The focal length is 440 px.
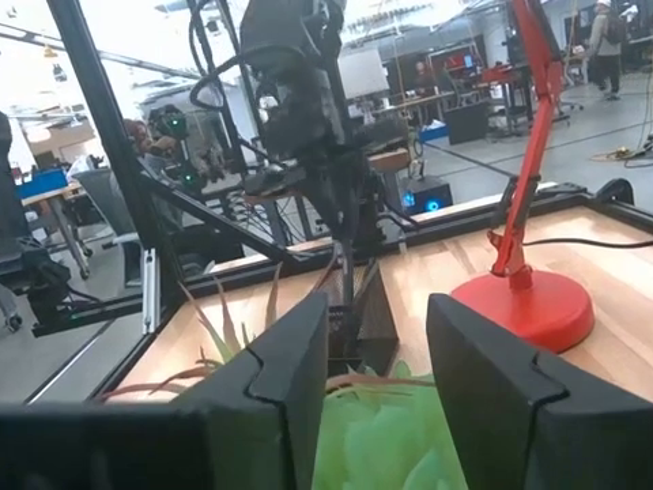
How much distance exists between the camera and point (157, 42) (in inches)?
174.16

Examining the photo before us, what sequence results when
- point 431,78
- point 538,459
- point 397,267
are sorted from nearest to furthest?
point 538,459, point 397,267, point 431,78

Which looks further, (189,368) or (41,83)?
(41,83)

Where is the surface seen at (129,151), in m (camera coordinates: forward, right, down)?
(0.742, -0.324, -0.154)

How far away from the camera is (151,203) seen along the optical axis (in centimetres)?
76.8

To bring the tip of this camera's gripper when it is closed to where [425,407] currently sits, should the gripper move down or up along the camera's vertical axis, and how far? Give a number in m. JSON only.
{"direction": "down", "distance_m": 0.036}

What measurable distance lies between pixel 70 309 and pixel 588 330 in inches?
33.86

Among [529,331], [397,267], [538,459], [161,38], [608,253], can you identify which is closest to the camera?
[538,459]

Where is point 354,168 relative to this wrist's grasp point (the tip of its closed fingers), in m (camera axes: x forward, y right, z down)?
(0.341, 0.014, -0.096)

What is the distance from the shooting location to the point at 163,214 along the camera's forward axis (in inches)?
31.35

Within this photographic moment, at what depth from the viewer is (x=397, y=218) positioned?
0.828m

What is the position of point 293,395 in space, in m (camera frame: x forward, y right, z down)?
(0.062, -0.005, 0.021)

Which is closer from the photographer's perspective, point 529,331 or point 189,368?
point 529,331

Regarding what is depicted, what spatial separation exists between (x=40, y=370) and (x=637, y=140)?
5180mm

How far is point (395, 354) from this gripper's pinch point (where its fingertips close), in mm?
374

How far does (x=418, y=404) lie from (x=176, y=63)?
16.332 feet

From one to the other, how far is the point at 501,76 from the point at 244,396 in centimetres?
563.1

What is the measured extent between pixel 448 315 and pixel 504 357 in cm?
2.1

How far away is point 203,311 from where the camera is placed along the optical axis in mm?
728

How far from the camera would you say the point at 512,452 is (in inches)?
2.68

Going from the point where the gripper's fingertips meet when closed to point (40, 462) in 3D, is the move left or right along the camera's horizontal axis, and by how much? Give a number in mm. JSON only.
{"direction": "left", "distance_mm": 38}

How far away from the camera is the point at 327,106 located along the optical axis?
42.0 cm

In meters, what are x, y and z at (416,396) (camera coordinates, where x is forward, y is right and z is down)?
(0.155, 0.032, 0.053)

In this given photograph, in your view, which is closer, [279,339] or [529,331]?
[279,339]

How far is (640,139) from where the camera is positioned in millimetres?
3851

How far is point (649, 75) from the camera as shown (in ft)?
15.568

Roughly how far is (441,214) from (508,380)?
30.80 inches
